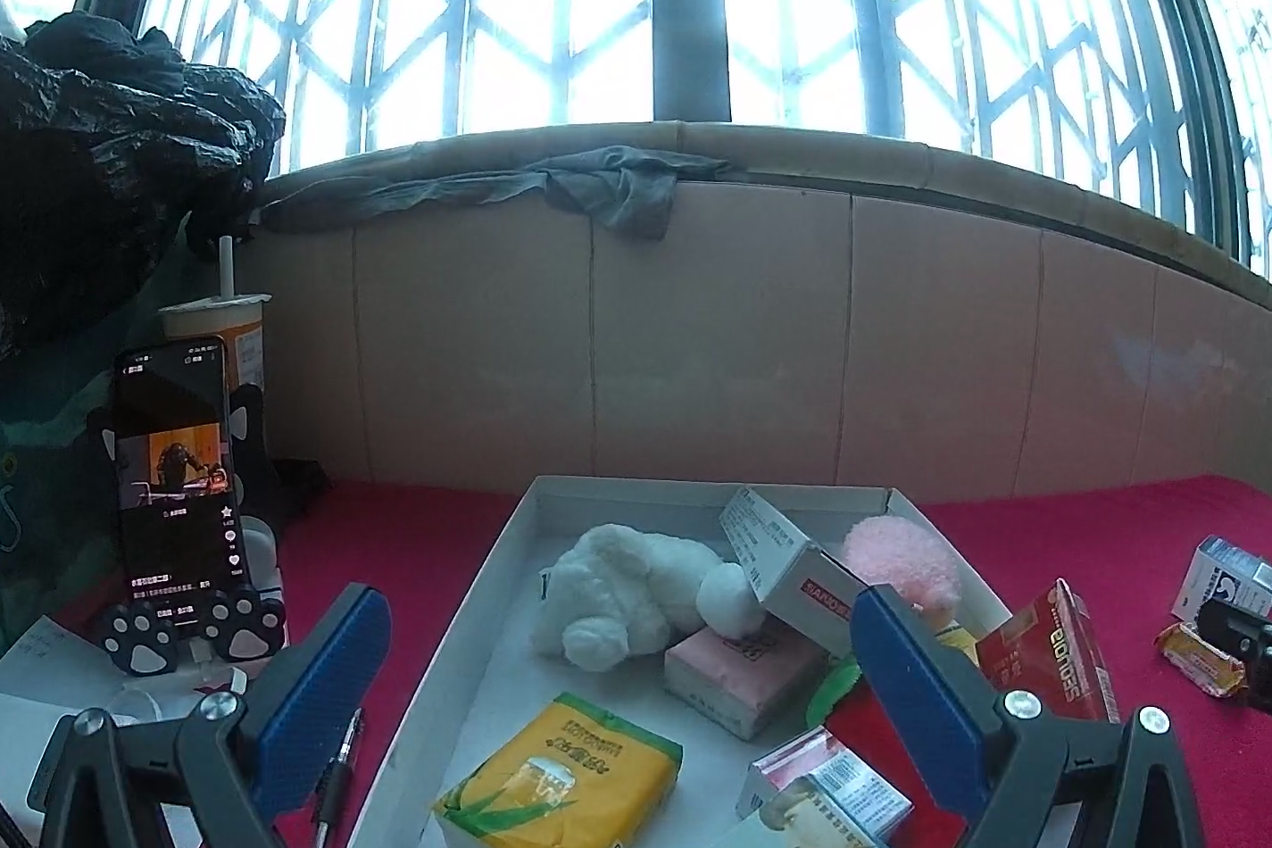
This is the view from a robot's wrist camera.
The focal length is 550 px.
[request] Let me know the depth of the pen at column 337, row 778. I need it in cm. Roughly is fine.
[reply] 16 cm
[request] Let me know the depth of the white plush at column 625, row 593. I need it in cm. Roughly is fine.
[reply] 22 cm
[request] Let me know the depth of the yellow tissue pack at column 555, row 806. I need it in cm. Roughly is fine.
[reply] 14 cm
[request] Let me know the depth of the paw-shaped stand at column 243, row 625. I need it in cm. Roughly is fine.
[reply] 20 cm
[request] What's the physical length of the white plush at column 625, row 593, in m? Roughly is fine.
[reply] 0.09 m
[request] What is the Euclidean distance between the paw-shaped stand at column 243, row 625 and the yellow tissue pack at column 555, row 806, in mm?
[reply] 167 mm
